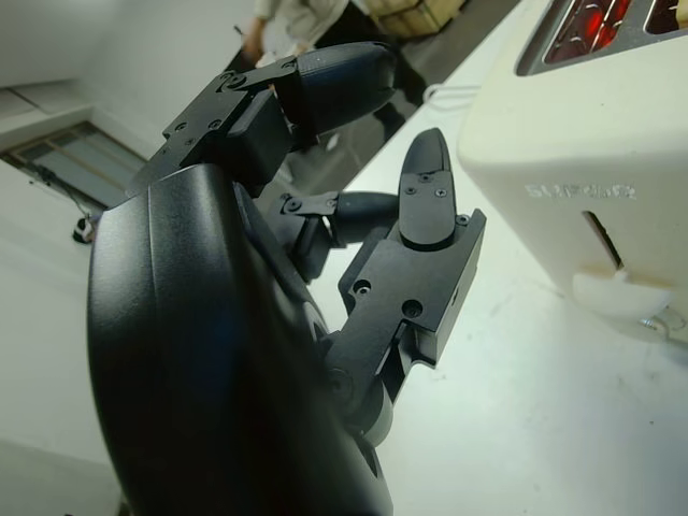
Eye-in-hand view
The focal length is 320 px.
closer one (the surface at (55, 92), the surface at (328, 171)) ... surface at (328, 171)
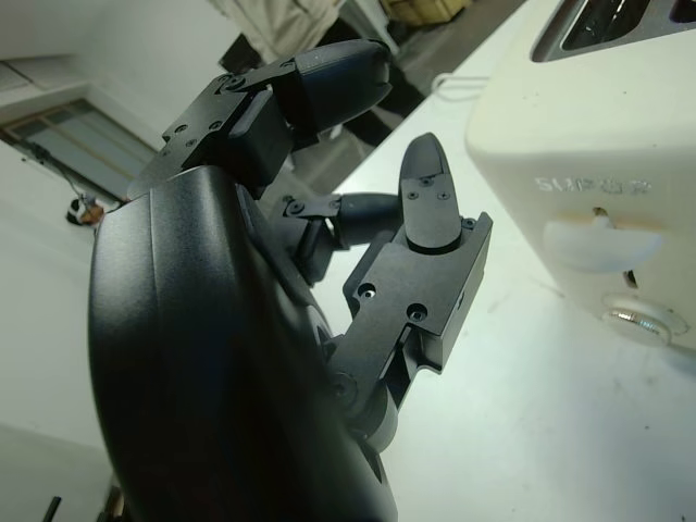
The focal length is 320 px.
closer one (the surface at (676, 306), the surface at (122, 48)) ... surface at (676, 306)
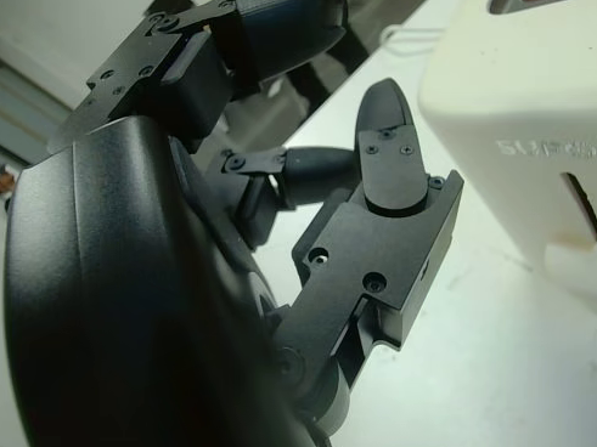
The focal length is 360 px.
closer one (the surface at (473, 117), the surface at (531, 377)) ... surface at (473, 117)
